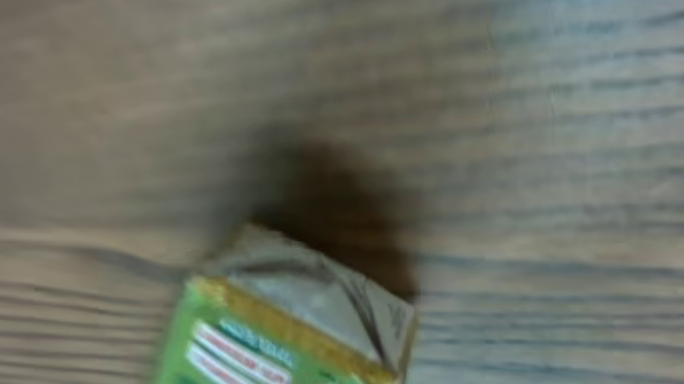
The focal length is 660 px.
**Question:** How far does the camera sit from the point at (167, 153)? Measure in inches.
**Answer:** Estimated at 7.4 in.

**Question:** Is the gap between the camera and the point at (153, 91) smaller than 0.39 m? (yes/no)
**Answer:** yes

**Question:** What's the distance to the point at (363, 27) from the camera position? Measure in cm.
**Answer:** Roughly 17.0 cm from the viewpoint.

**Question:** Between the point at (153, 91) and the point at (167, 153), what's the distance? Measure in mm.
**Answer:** Just about 18 mm.

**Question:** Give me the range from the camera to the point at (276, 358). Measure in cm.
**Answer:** About 14.0 cm.

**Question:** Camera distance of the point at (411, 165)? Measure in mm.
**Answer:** Its depth is about 175 mm.

